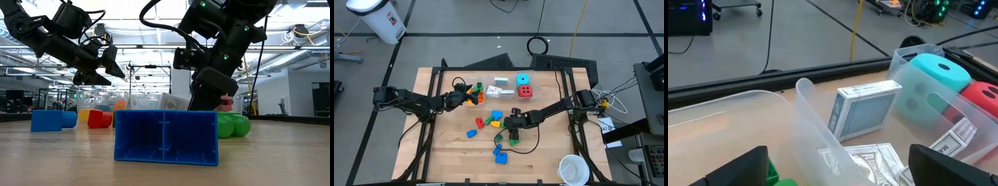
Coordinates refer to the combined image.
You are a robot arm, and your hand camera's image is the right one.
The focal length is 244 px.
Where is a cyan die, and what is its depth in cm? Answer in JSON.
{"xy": [936, 74], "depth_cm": 32.2}
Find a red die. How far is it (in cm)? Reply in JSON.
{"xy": [997, 108], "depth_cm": 28.5}
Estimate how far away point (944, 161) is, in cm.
8.5
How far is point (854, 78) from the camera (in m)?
0.427
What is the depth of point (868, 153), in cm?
26.2
